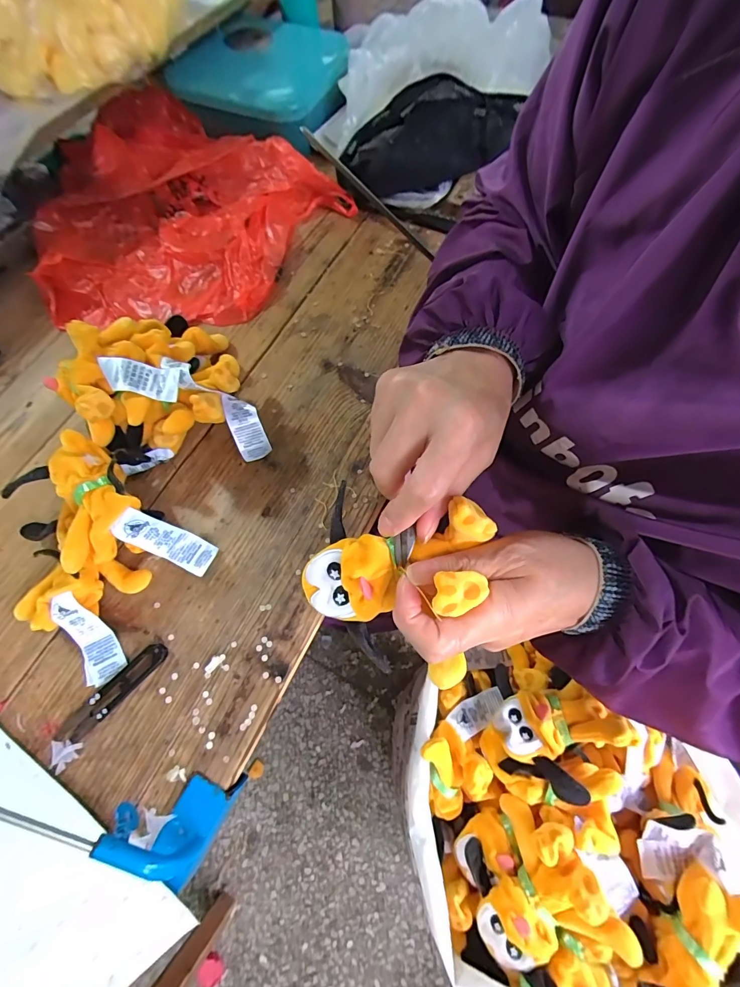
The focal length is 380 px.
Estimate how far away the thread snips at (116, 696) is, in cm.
32.2
